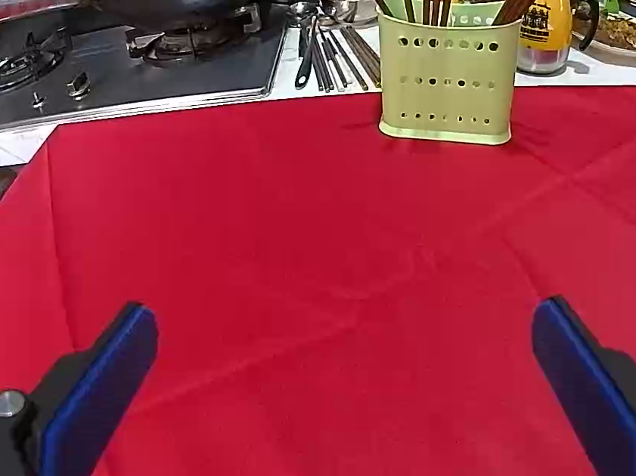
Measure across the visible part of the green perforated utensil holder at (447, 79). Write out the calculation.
Physical size ≈ 13.3 cm
Edges: (381, 66), (514, 76)
Size in pixels = √((514 - 381)² + (76 - 66)²) = 133 px
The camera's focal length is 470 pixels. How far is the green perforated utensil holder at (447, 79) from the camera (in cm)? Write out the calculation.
Depth = focal length · physical size / size in pixels = 470 · 13.3 / 133 = 47.0 cm
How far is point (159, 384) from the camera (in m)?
0.273
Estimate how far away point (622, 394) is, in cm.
6.9
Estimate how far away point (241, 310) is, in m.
0.323
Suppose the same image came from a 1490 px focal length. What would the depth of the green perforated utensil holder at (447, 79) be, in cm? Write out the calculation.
Depth = focal length · physical size / size in pixels = 1490 · 13.3 / 133 = 149.0 cm
